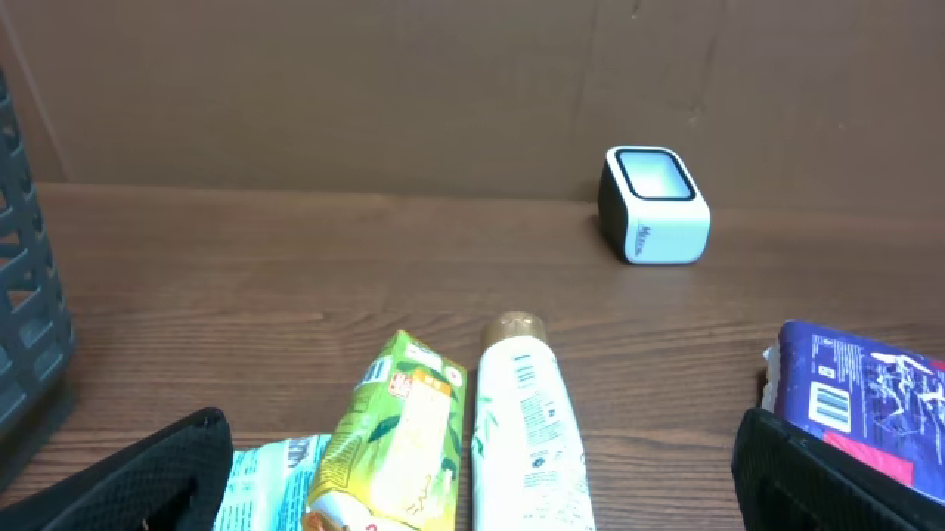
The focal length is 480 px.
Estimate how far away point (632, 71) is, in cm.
56.2
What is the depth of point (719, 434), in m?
0.313
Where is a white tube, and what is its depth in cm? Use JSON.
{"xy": [529, 472], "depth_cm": 23.6}
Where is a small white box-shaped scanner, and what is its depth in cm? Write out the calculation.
Position in the image: (651, 204)
Opposite edges: (598, 205), (706, 205)
Span in pixels = 706 - 598 = 108 px
Actual span ~ 11.0 cm
Distance = focal length * actual span / span in pixels = 480 * 11.0 / 108 = 48.9 cm
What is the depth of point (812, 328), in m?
0.328
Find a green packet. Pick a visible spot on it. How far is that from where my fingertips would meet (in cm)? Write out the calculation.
Where the fingertips would meet: pixel (469, 436), depth ~ 9.5 cm
Green packet: pixel (386, 486), depth ~ 22.2 cm
Ahead = object depth - fingertip depth = 22.2 - 9.5 = 12.7 cm
Right of the fingertips ~ -4.0 cm
Down from the fingertips ~ 6.8 cm
Distance = sqrt(ahead**2 + right**2 + down**2) = sqrt(12.7**2 + (-4.0)**2 + 6.8**2) = 15.0 cm
